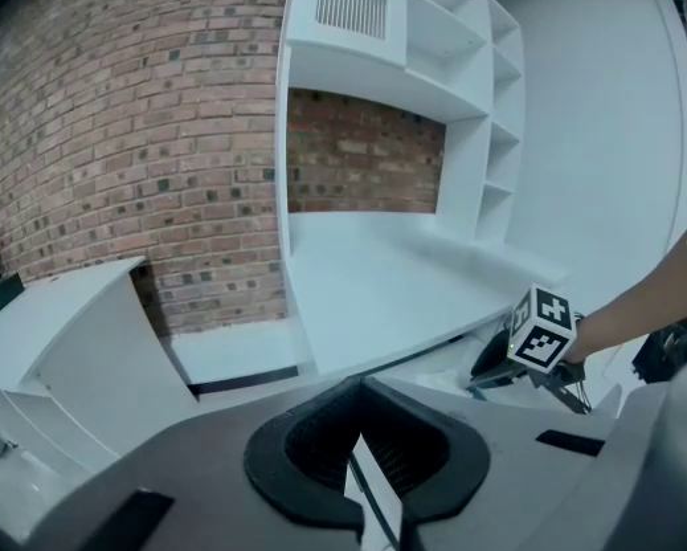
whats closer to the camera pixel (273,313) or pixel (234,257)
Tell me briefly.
That would be pixel (234,257).
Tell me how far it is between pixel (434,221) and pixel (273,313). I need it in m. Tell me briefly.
They're about 0.867 meters apart.
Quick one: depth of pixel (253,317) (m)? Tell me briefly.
0.866 meters, roughly.
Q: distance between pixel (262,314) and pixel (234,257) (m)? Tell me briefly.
0.290 meters or so.
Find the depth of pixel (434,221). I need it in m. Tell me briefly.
Pixel (434,221) sits about 0.880 meters away.
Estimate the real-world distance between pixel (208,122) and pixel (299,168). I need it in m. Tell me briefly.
Around 0.361 meters.
